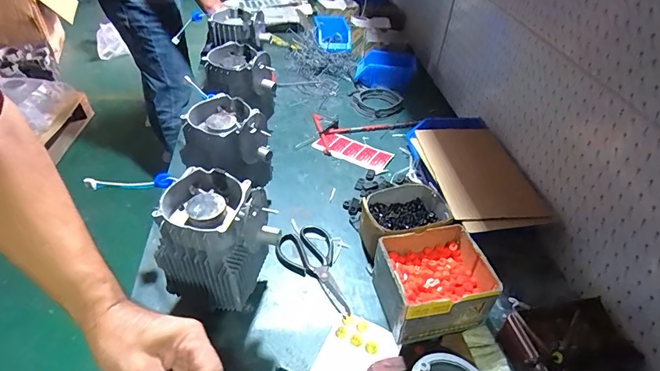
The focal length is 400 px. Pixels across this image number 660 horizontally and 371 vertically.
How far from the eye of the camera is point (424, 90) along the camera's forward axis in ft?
3.92

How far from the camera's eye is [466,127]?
0.98m

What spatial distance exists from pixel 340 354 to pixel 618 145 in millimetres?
525

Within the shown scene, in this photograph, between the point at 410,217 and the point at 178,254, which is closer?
the point at 178,254

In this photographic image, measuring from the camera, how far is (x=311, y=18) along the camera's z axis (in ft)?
4.78

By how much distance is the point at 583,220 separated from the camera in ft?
2.21

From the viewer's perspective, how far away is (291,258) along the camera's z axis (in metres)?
0.73

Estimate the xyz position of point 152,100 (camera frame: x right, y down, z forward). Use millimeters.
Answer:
(-696, -332, 1574)

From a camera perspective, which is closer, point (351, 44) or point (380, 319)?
point (380, 319)

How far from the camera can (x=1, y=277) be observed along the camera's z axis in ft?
4.96

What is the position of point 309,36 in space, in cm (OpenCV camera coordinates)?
(-7.0, -51.3, 137.7)

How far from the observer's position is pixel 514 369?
582 millimetres

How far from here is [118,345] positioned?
355 millimetres

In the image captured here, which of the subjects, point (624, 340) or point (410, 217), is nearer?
point (624, 340)

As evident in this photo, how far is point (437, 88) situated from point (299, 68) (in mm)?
429

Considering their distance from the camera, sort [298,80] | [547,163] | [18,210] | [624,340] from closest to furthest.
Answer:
[18,210] → [624,340] → [547,163] → [298,80]

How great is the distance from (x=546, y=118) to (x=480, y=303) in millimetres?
394

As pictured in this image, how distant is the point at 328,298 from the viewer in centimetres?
66.7

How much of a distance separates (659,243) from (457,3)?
803 mm

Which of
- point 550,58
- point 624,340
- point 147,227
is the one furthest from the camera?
point 147,227

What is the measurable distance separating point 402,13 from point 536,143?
88.2 centimetres

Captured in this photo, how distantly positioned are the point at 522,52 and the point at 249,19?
0.66 meters

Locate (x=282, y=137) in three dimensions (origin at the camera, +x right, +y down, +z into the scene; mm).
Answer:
(-119, -121, 1006)
